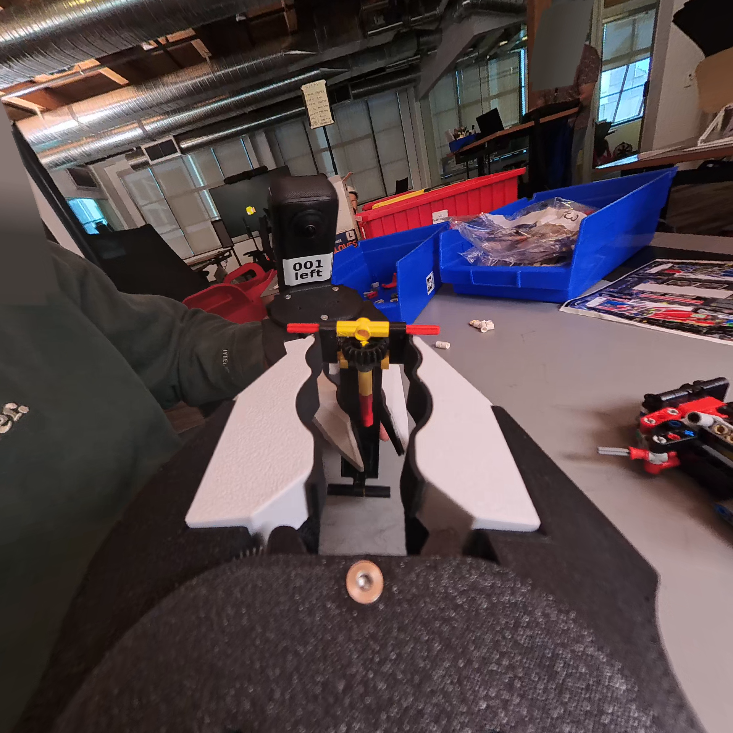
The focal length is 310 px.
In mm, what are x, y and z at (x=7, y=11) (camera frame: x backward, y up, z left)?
(-2318, 2678, 2706)

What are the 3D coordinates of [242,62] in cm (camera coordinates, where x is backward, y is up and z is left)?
(-410.4, 405.8, 165.3)

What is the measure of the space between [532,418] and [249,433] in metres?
0.23

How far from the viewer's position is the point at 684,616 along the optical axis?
0.13 meters

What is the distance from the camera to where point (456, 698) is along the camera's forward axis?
3.9 cm

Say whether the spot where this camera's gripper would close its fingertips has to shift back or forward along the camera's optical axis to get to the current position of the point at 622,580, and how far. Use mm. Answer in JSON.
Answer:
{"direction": "back", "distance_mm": 99}

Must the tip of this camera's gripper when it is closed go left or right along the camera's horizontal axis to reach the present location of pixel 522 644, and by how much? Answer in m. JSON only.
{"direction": "right", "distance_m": 0.022}

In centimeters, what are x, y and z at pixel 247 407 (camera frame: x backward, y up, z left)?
(-9.1, -1.2, 3.5)

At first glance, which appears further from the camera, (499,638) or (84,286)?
(84,286)

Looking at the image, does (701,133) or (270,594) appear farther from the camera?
(701,133)

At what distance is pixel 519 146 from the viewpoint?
141.69 inches

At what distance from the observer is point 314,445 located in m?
0.08

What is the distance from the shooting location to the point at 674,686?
1.70 inches

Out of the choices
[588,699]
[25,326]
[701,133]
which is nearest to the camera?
[588,699]

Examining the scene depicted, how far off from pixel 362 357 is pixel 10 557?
0.21 metres

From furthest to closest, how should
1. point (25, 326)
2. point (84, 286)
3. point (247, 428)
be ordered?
1. point (84, 286)
2. point (25, 326)
3. point (247, 428)

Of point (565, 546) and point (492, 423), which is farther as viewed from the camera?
point (492, 423)

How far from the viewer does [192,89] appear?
414.1cm

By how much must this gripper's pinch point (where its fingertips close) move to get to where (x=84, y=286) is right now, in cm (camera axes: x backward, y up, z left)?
(-15.0, 6.4, 27.7)

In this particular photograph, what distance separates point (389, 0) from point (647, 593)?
20.046ft

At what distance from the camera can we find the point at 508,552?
0.06 m

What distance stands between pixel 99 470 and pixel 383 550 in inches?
8.40

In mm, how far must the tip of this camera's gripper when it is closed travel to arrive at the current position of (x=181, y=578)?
116

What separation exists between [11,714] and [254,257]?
14.899 feet

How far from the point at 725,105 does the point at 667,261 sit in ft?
5.91

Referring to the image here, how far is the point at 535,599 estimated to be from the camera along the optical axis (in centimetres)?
4.8

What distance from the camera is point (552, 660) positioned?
0.04 meters
